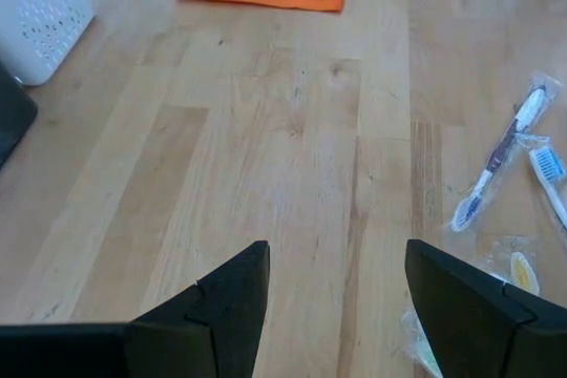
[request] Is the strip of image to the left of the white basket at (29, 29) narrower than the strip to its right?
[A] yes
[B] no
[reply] [A] yes
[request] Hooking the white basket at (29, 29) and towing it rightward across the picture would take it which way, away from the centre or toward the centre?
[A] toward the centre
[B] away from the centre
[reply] [A] toward the centre
